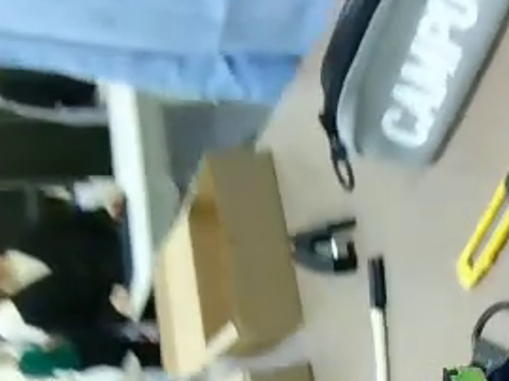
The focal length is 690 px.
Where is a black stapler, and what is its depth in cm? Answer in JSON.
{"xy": [325, 248], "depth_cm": 70.9}
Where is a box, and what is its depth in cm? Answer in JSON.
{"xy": [249, 289], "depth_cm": 82.5}
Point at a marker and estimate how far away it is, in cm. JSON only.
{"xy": [376, 263], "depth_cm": 62.0}
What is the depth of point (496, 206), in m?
0.44
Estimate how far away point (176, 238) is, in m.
1.10
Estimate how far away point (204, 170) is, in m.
0.93
